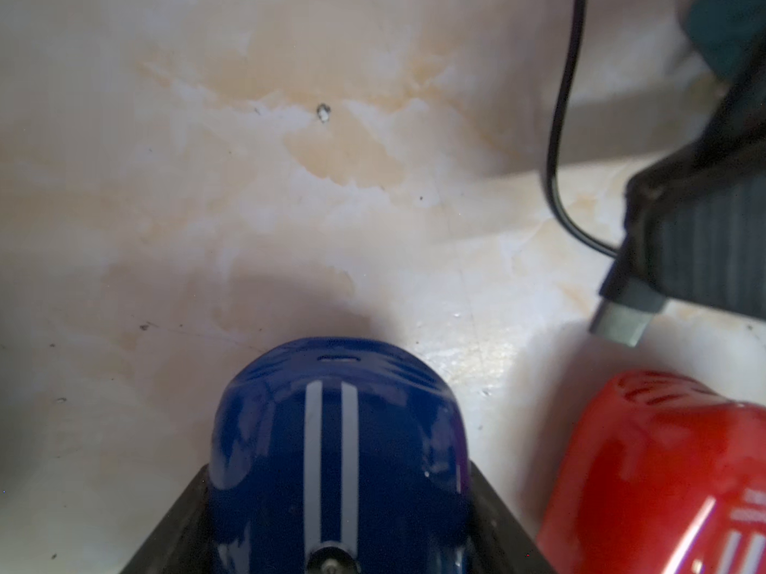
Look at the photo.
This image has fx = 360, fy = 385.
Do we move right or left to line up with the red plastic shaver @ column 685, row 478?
right

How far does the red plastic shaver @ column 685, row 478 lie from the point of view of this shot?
80 millimeters

